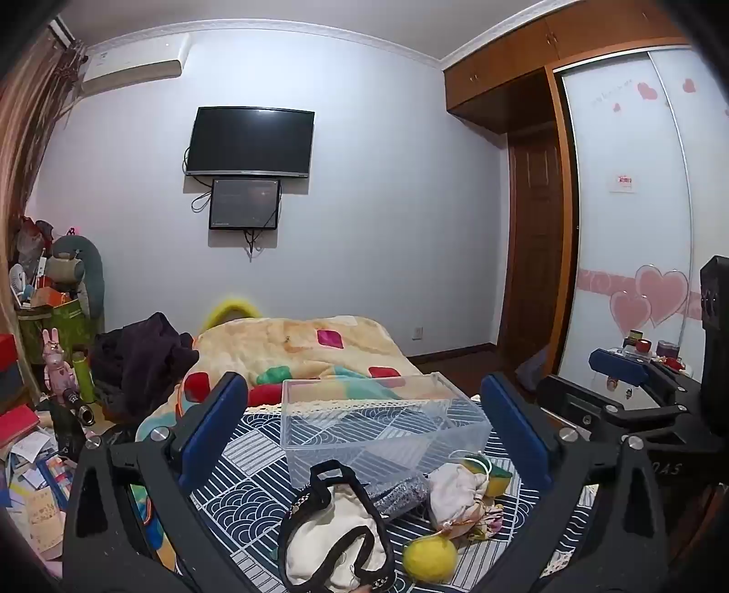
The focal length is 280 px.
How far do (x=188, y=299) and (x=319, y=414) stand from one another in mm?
1389

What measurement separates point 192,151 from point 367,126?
1121mm

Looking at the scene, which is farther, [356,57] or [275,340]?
[356,57]

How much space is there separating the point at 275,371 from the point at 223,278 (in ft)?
3.376

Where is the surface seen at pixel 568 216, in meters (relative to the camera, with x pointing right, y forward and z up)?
(0.997, 1.069, 0.386)

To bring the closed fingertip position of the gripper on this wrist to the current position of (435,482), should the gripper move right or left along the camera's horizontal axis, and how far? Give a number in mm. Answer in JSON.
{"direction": "right", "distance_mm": 71}

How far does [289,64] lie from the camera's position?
1.345 meters

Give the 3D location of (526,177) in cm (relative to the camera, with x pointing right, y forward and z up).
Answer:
(136.0, 193.9, 99.5)

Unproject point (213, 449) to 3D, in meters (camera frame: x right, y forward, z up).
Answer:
(-0.052, 0.074, -0.053)

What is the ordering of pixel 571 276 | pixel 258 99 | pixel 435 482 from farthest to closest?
pixel 258 99, pixel 571 276, pixel 435 482

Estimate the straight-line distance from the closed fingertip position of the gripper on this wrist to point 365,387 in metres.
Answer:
0.413

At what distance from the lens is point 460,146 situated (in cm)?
194.7

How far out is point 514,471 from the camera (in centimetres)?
28.1

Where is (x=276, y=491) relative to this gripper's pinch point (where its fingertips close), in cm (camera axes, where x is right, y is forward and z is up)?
(-10.1, 12.1, -18.8)

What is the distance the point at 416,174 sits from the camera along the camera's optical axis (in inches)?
72.49

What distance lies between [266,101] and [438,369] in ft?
7.329

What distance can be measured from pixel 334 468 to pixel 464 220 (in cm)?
215.0

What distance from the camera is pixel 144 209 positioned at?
47.30 inches

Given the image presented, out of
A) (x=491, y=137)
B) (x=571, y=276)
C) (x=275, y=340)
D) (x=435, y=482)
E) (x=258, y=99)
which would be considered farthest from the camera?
(x=491, y=137)

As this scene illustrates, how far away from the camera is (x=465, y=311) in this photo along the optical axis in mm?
2246

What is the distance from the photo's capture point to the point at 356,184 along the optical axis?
1693 mm

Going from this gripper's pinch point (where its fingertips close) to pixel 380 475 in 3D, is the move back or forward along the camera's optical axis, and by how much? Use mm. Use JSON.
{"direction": "forward", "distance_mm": 155}

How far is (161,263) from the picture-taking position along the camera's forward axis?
1306mm

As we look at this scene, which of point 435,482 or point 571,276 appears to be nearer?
point 435,482

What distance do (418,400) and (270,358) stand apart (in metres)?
0.461

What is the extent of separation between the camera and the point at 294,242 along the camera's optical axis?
1.612 m

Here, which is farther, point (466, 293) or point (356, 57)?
point (466, 293)
